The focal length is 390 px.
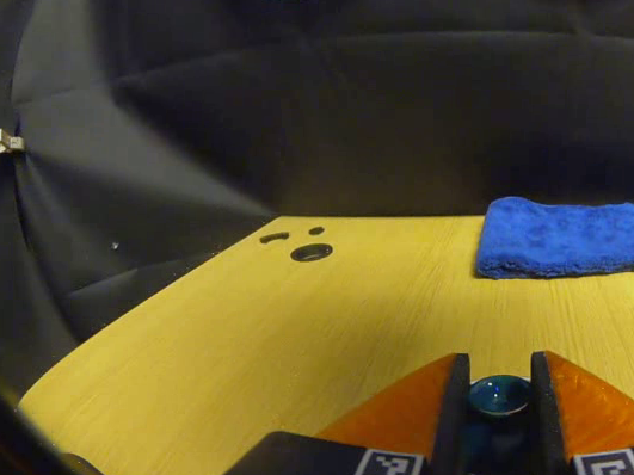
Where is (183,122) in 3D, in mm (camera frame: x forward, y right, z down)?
(596, -242, -193)

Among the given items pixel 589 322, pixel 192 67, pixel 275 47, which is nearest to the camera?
pixel 589 322

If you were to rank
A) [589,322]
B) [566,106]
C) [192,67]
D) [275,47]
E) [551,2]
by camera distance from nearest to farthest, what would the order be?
[589,322], [551,2], [566,106], [275,47], [192,67]

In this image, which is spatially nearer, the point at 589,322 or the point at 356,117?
the point at 589,322

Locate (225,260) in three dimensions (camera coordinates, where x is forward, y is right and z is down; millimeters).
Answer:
(572, -143, 42)

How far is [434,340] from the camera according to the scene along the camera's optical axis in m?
0.296

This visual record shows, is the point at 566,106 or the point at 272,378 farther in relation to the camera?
the point at 566,106

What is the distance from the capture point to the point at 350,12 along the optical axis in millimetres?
394

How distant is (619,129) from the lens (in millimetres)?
341

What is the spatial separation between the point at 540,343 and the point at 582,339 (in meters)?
0.033

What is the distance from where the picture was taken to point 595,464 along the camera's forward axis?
0.057 m

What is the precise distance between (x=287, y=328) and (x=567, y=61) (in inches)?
17.38

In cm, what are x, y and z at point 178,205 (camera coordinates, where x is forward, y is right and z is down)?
(70.0, -27.2, -5.3)

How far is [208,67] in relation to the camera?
0.515 metres

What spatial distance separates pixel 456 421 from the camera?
3.94 inches

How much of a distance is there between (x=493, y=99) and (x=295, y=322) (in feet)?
1.174

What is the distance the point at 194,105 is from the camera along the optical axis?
567 mm

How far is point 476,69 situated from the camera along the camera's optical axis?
1.239 ft

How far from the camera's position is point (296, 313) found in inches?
15.22

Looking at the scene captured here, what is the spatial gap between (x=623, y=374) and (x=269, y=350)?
27.5cm

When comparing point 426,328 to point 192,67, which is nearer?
point 426,328

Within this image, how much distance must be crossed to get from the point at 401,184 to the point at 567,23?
1.080 feet

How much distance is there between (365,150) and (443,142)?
109 mm
